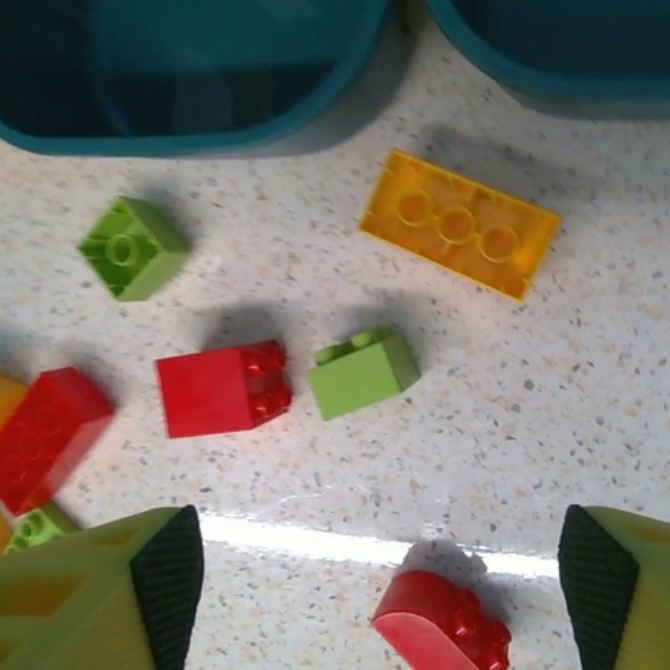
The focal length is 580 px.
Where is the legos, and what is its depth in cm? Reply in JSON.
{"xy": [363, 374], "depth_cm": 20.1}
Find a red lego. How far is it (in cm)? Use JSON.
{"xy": [441, 626], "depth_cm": 20.0}
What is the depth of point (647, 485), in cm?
20.7
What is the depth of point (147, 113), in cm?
25.1
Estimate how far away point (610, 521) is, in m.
0.081
